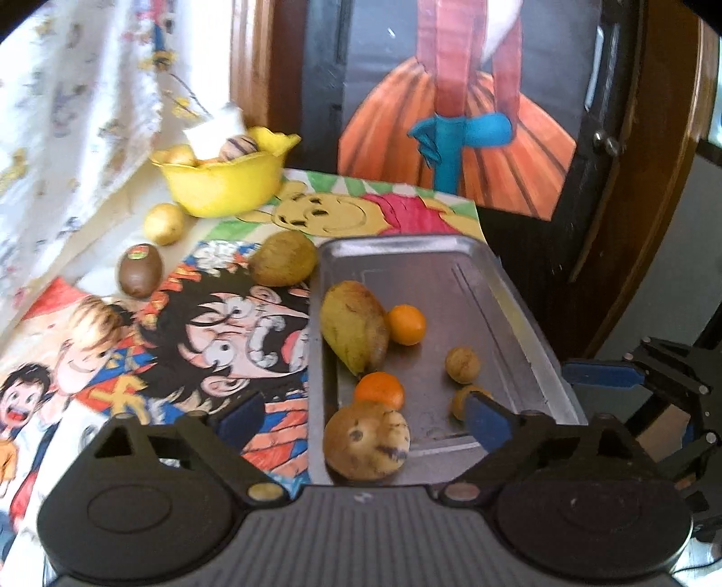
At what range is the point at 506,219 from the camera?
0.82 m

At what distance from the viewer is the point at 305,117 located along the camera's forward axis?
685mm

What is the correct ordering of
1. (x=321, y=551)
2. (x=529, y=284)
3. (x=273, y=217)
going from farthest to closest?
(x=529, y=284)
(x=273, y=217)
(x=321, y=551)

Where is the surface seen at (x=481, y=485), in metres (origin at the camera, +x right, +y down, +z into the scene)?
(0.025, 0.036, 0.061)

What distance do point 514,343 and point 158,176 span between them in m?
0.55

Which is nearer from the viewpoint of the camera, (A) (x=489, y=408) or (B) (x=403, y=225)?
(A) (x=489, y=408)

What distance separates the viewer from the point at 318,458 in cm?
19.0

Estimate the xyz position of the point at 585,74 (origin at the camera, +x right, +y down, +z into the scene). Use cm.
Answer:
(54.8, -58.9, 52.5)

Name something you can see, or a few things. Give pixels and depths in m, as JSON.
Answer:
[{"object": "orange-dress poster", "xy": [456, 149], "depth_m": 0.714}, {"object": "tray", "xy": [507, 292], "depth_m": 0.316}, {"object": "dark door", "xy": [600, 149], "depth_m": 0.644}]

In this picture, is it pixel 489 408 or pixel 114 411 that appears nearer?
pixel 489 408

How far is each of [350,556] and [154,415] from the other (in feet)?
0.74

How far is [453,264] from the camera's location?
1.213 feet

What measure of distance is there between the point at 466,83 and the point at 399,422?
2.461 feet

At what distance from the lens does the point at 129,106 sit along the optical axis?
11.46 inches

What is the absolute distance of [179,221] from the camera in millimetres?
369

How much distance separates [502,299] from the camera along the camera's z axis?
12.54 inches

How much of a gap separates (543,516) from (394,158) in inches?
31.89

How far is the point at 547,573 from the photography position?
0.03 meters
